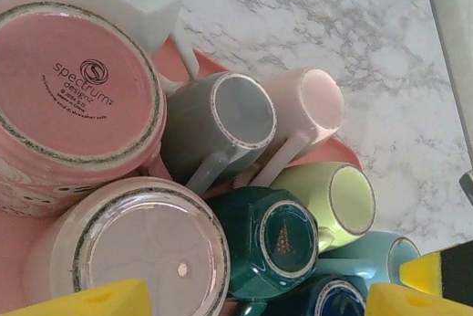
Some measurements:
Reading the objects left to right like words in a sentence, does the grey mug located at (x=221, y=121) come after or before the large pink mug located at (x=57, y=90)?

After

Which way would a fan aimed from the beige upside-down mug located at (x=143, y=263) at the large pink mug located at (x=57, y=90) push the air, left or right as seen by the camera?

Left

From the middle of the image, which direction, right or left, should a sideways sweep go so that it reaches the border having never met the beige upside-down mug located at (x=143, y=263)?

Right

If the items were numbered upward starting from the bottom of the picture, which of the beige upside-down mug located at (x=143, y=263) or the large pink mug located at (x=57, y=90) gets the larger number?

The large pink mug

